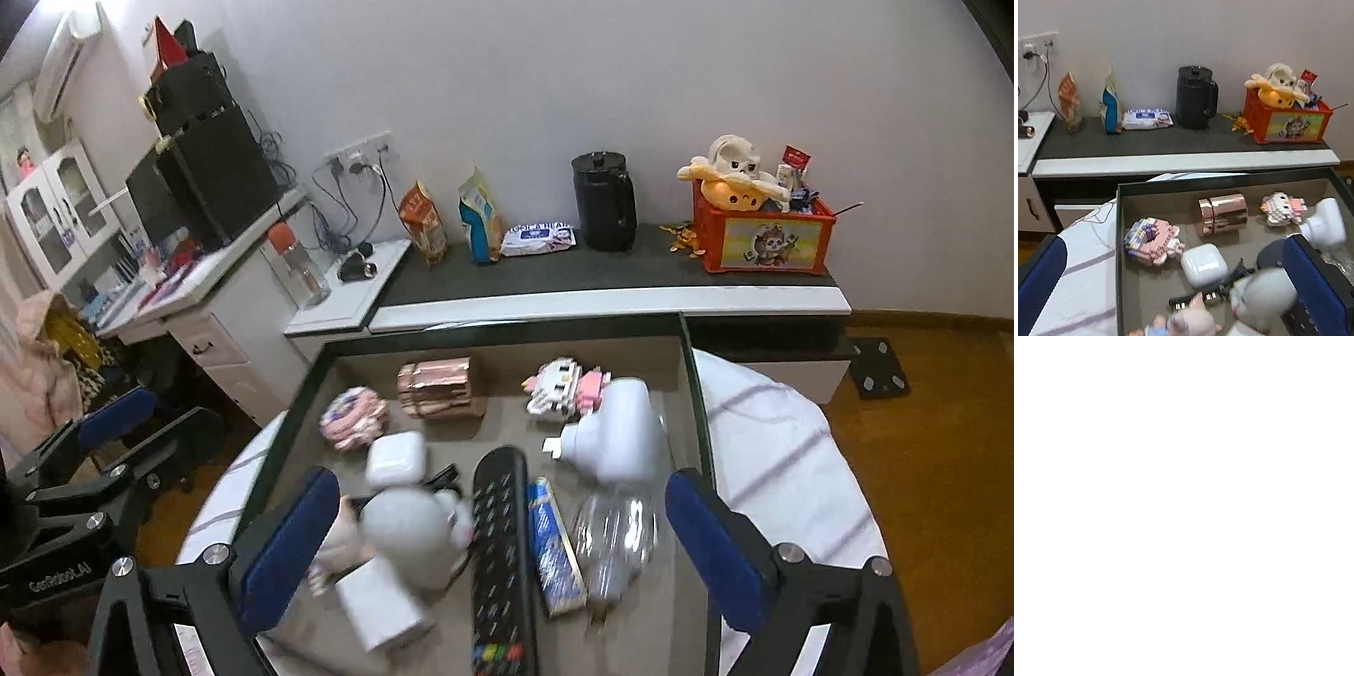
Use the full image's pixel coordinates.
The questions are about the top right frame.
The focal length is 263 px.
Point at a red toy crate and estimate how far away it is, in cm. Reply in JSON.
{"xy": [1289, 119], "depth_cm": 93.1}
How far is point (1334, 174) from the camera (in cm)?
30.5
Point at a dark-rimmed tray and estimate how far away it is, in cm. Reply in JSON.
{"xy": [1119, 264], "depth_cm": 22.0}
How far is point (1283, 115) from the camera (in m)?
0.920
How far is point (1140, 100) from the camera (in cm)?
109.8
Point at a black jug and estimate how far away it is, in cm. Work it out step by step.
Location: (1195, 98)
Edges: (1194, 130), (1199, 65)
Size in the image = sqrt((1199 - 1194)**2 + (130 - 65)**2) = 65 px
Real size ~ 25.8 cm
Distance from the camera = focal length * real size / size in the image = 263 * 25.8 / 65 = 104.4 cm
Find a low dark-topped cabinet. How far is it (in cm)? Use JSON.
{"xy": [1179, 145], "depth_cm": 96.9}
